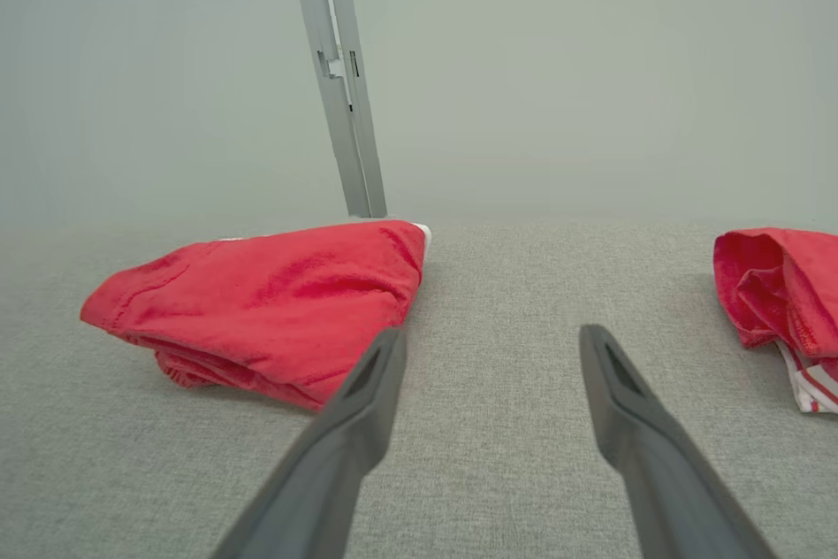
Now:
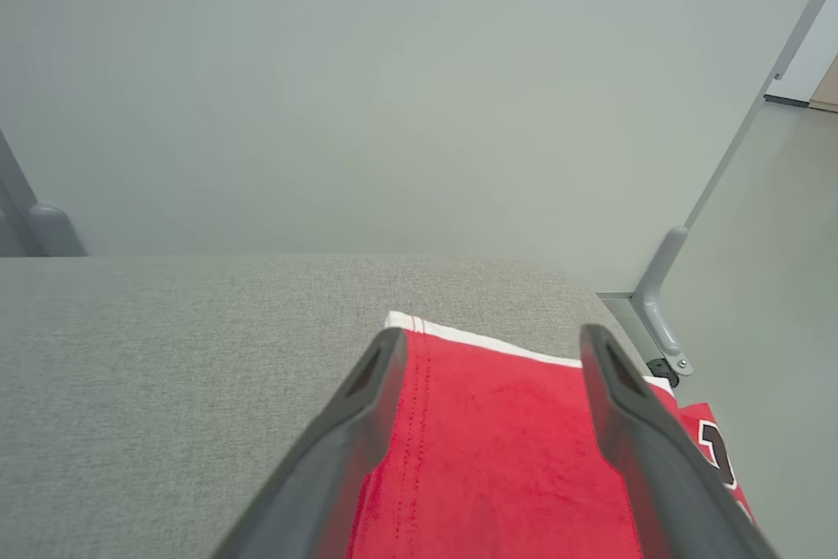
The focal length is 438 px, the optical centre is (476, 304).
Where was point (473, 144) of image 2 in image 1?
[730, 142]
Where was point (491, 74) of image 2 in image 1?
[751, 76]
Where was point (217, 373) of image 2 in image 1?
[597, 256]
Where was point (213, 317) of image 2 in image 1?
[576, 233]
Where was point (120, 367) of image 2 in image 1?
[532, 250]
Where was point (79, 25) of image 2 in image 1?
[443, 78]
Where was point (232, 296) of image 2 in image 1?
[582, 225]
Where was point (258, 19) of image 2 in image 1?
[563, 58]
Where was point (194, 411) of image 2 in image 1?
[592, 271]
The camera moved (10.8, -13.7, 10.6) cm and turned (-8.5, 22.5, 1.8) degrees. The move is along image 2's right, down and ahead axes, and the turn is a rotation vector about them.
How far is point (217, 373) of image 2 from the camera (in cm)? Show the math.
Same point in image 1: (597, 256)
Lens distortion: small
With the camera's turn undone = (597, 256) rotated by (8.5, -22.5, -1.8) degrees = (420, 189)
Parallax in x = 420 - 217 = 203 px
Pixels from centre = 420 - 476 = -56 px
Depth = (focal length * move right - pixels from centre * move ahead) / parallax = (438 * 10.8 - (-56) * 10.6) / 203 = (4730.4 - (-593.6)) / 203 = 5324 / 203 = 26.2 cm
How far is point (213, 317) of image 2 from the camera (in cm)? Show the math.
Same point in image 1: (576, 233)
Lens distortion: small
With the camera's turn undone = (576, 233) rotated by (8.5, -22.5, -1.8) degrees = (398, 164)
Parallax in x = 398 - 213 = 185 px
Pixels from centre = 398 - 476 = -78 px
Depth = (focal length * move right - pixels from centre * move ahead) / parallax = (438 * 10.8 - (-78) * 10.6) / 185 = (4730.4 - (-826.8)) / 185 = 5557.2 / 185 = 30.0 cm
